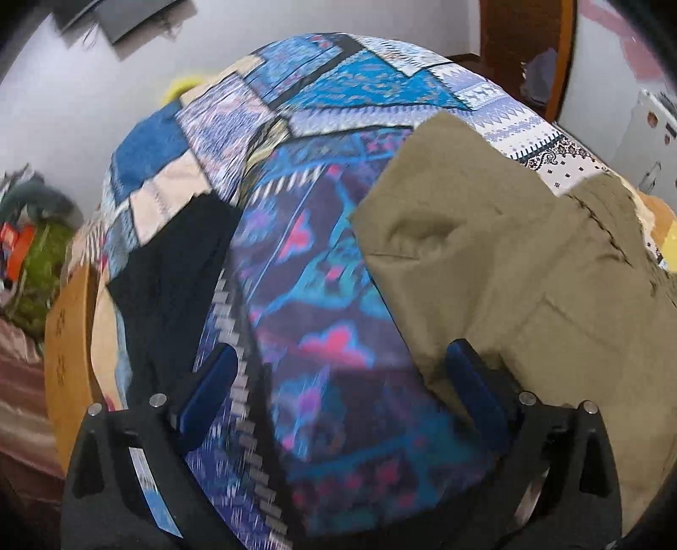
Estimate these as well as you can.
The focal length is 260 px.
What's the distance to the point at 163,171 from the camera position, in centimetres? 38.6 cm
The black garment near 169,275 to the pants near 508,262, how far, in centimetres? 36.3 cm
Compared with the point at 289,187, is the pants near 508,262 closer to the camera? yes
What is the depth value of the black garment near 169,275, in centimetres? 29.6 cm
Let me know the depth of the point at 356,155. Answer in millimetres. 209 mm
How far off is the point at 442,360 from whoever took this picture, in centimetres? 10.7 cm
